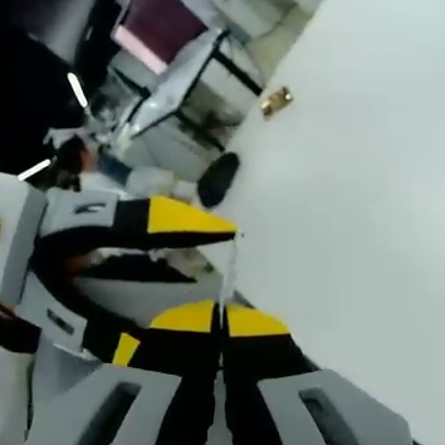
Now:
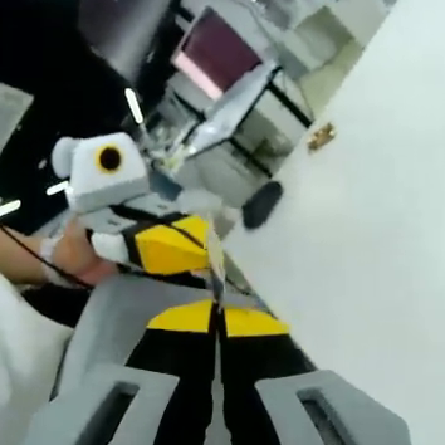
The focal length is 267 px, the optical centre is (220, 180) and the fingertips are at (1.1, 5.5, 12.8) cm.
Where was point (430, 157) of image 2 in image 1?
[404, 119]
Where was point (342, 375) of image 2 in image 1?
[342, 374]
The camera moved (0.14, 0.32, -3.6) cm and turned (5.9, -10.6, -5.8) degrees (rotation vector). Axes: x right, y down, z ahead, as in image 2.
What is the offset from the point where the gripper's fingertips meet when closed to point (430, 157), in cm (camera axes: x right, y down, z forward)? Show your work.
In image 1: (404, 119)
Lens distortion: too large to triangulate
Estimated depth ≈ 22.3 cm
Right of the camera ≈ 22.8 cm
Down from the camera ≈ -2.5 cm
From the fingertips = (right, down, depth) - fingertips = (22.8, -2.5, 22.3) - (1.1, 5.5, 12.8) = (21.7, -8.0, 9.5) cm
Between the fingers? no
